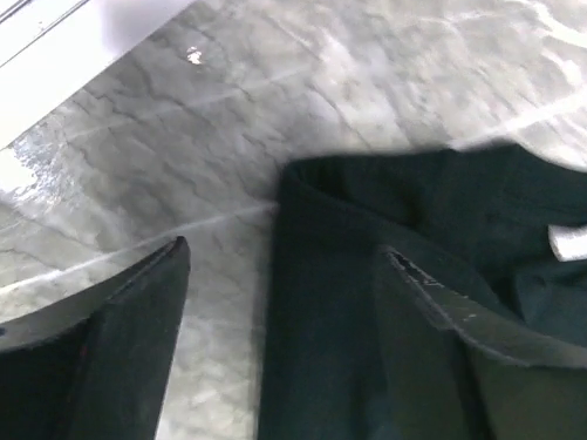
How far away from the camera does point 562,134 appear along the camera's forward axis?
0.186 m

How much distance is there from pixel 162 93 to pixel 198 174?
2.7 cm

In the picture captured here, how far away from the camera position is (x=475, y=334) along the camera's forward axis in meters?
0.078

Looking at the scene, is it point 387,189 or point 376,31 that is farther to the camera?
point 387,189

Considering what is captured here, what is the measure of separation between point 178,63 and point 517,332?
0.110m

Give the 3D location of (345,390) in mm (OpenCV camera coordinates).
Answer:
(22, 72, 199)

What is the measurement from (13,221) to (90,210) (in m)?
0.022

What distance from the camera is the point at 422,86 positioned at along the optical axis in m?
0.158

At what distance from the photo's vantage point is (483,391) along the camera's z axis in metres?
0.062

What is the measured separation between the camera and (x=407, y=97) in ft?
0.517

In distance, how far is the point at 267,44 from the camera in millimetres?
136

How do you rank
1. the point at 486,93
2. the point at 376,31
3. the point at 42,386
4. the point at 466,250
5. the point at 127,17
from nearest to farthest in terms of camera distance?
the point at 42,386 → the point at 127,17 → the point at 376,31 → the point at 486,93 → the point at 466,250

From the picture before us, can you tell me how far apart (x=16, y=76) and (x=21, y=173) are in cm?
2.7

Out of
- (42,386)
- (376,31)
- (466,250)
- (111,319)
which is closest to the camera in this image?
(42,386)

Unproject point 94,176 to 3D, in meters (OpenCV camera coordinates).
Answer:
(-0.060, -0.013, 0.138)

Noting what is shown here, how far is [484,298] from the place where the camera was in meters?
0.194

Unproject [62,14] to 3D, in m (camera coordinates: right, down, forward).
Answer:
(-0.061, -0.054, 0.118)

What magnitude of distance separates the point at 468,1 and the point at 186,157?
4.21 inches

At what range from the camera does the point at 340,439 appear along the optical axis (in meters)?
0.208

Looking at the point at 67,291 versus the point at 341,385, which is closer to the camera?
the point at 67,291

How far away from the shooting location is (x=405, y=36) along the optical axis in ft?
0.486

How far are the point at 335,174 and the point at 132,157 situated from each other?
0.067m

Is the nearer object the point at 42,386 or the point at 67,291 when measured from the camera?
the point at 42,386
